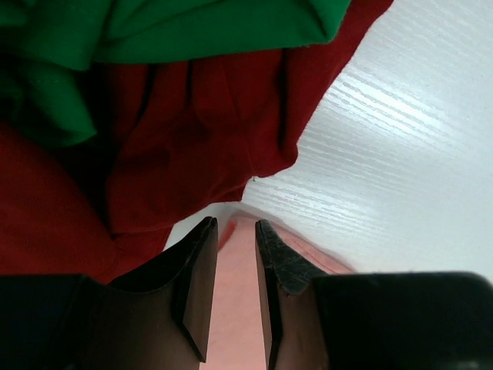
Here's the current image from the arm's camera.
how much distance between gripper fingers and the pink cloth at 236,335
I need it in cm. approx 12.1 centimetres
